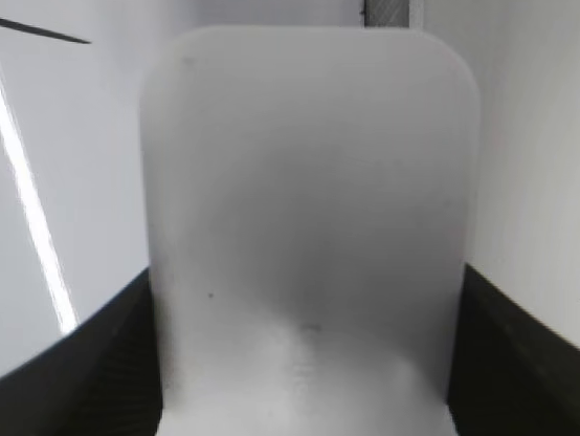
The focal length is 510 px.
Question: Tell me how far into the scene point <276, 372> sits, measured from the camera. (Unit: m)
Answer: The camera is 0.112 metres from point <276, 372>.

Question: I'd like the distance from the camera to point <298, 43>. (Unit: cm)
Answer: Approximately 9.2 centimetres.

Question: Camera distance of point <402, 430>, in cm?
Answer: 11.7 centimetres.

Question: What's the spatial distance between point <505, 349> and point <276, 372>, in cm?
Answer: It comes to 4.9 centimetres.

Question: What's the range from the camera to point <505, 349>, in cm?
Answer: Its depth is about 8.1 centimetres.

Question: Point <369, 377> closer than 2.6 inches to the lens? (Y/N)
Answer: N

